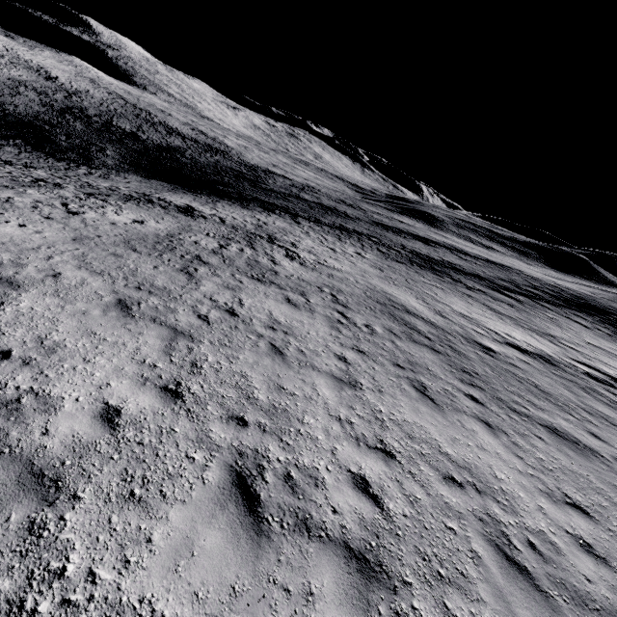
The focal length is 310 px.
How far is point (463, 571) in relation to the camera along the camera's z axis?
4.25 metres

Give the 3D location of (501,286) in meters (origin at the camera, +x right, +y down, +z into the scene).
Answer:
(20.09, -2.25, 32.06)

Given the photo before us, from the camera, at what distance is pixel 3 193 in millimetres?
14891

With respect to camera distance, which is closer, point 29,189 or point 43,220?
point 43,220

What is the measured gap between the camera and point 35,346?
5.61m

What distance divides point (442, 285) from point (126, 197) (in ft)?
90.0

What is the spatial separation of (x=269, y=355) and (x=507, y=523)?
5.68 m

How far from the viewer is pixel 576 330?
24656 mm

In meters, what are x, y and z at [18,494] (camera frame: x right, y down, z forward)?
(-3.24, 2.07, 3.45)

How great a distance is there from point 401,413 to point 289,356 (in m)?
3.08

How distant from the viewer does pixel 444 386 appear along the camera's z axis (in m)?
9.39

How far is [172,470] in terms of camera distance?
4250 mm

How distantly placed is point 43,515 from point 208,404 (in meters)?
2.56

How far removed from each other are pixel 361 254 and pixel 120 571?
27.4 metres

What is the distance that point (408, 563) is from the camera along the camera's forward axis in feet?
13.5

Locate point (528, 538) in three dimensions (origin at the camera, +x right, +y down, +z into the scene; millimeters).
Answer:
(3651, 3811, 5113)

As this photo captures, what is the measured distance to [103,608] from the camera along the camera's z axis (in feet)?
9.30

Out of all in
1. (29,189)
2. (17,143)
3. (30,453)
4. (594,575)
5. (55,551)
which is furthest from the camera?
(17,143)

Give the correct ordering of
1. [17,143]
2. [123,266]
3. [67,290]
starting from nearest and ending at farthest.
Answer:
[67,290] → [123,266] → [17,143]

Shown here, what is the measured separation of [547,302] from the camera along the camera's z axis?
31141 mm

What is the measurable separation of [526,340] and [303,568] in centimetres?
1973

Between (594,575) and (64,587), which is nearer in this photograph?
(64,587)

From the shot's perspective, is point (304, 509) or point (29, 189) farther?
point (29, 189)
